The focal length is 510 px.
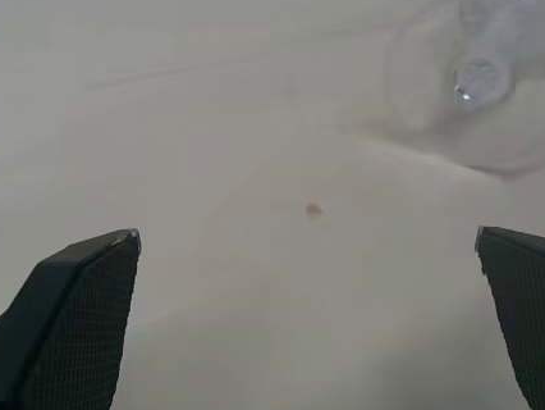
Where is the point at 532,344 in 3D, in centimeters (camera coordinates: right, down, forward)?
(4.3, 2.3, 8.3)

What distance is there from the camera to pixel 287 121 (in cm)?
21.8

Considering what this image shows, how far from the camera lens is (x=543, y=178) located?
0.196 m

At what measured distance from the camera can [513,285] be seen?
0.090 m

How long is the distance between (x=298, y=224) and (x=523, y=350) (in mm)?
94

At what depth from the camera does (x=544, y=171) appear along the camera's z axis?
0.653 ft

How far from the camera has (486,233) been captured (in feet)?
0.325

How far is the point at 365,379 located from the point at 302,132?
0.387 ft

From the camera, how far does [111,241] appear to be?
8.9 cm

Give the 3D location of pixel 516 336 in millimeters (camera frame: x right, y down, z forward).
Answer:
(43, 23, 89)

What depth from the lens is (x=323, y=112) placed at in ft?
0.732

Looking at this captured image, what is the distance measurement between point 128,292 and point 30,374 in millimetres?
34

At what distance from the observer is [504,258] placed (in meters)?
0.093

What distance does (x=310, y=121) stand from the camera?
21.8 centimetres

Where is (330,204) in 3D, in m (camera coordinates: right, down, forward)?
(0.021, 0.000, 0.180)
